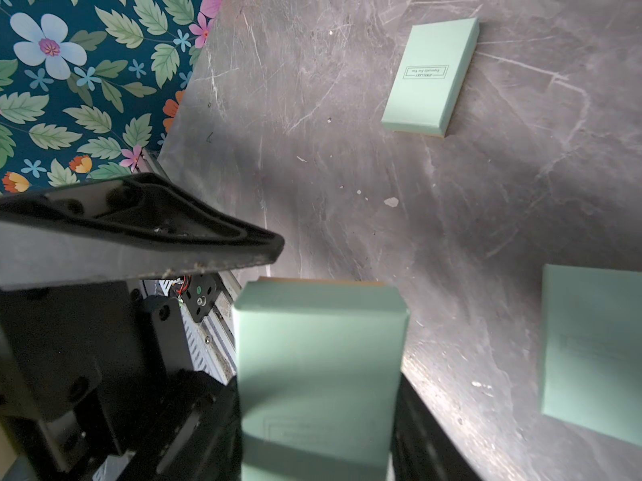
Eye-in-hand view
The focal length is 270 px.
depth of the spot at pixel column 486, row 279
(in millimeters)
206
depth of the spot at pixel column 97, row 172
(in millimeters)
564
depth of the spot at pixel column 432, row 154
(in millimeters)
238
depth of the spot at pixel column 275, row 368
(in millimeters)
82
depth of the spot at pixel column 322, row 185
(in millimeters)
298
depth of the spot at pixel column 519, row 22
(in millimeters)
213
